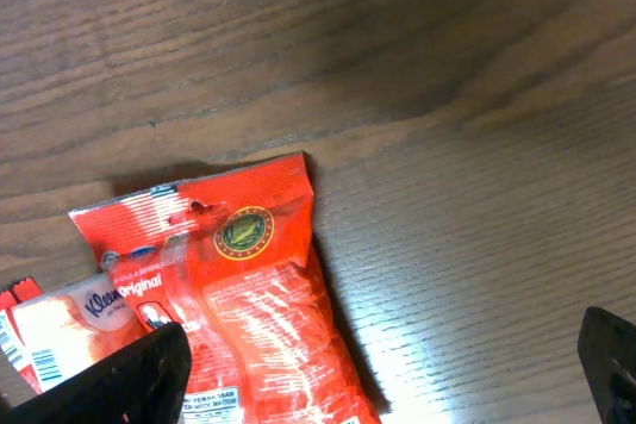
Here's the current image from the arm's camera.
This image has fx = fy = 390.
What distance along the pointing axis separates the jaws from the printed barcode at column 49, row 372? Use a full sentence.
Along the gripper's pointing direction, the printed barcode at column 49, row 372 lies ahead of the fingertips by 2 inches.
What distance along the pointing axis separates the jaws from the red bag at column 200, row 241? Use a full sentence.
Along the gripper's pointing direction, the red bag at column 200, row 241 lies ahead of the fingertips by 3 inches.
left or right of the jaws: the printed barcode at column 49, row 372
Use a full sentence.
The side of the gripper that the printed barcode at column 49, row 372 is on is the left.
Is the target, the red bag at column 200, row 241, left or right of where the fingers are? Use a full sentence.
Horizontally, the red bag at column 200, row 241 is offset from the gripper to the left.
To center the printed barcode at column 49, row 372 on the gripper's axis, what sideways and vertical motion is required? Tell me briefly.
It's 5 inches left and 2 inches down.
